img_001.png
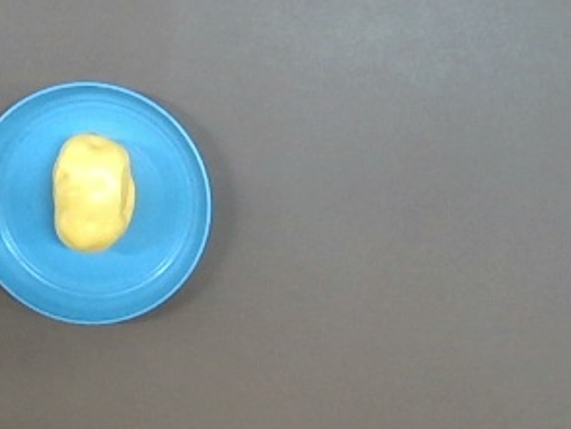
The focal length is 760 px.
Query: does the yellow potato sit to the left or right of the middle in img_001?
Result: left
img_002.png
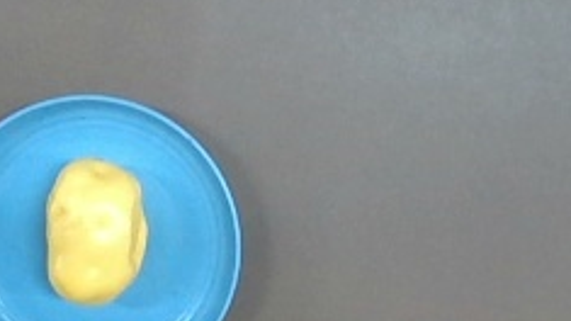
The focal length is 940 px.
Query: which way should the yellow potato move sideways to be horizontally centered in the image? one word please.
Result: right
